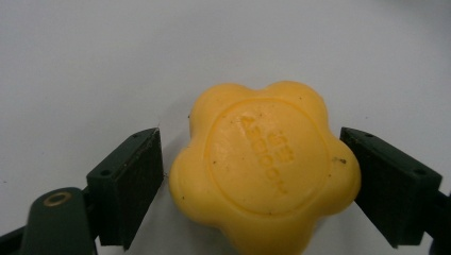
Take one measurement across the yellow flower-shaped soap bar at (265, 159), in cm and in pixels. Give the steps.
True size ~ 5.8 cm
Endpoints: (202, 223), (323, 102)
Size in the image = sqrt((323 - 202)**2 + (223 - 102)**2) = 171 px
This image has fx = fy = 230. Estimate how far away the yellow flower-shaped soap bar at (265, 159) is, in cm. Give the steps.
Distance = focal length * true size / size in the image = 230 * 5.8 / 171 = 7.8 cm
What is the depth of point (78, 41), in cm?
12.9
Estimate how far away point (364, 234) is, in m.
0.098
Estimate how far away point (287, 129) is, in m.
0.075
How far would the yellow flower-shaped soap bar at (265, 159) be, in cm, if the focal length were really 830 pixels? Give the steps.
Distance = focal length * true size / size in the image = 830 * 5.8 / 171 = 28.2 cm
